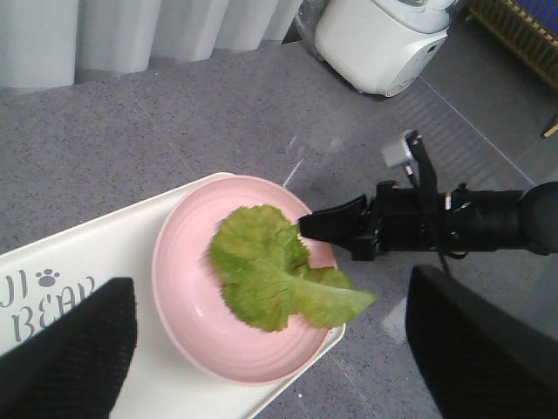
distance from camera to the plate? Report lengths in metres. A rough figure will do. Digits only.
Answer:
0.41
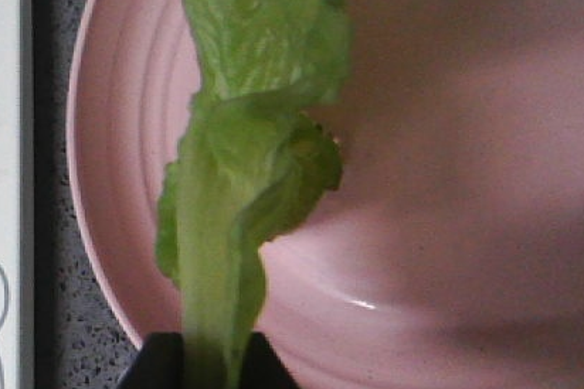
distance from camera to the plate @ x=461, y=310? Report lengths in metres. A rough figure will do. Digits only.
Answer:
0.17
